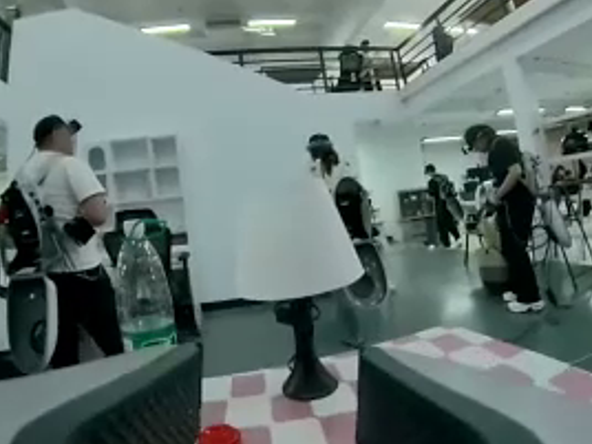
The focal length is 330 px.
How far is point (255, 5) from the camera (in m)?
6.241
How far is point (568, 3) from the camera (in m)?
2.120
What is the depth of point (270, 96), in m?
3.342
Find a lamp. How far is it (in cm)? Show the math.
Pixel: (294, 252)
Edge pixels: (267, 302), (359, 262)
Span in the image = √((359 - 267)² + (302 - 262)²) = 100 px
Actual span ≈ 14.4 cm
Depth = focal length × actual span / span in the image = 330 × 14.4 / 100 = 47.5 cm
